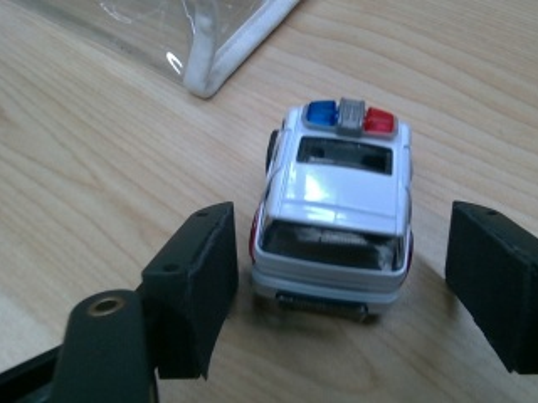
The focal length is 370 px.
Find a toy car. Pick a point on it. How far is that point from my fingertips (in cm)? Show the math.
Where the fingertips would meet: at (341, 222), depth ≈ 11.2 cm
Toy car: at (332, 244), depth ≈ 7.8 cm
Ahead = object depth − fingertip depth = 7.8 − 11.2 = -3.4 cm
Right of the fingertips ≈ -0.5 cm
Down from the fingertips ≈ 0.3 cm
Straight-line distance = √(ahead² + right² + down²) = √((-3.4)² + (-0.5)² + 0.3²) = 3.4 cm
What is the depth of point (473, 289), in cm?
8.0
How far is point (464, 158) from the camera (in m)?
0.134
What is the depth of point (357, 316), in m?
0.102
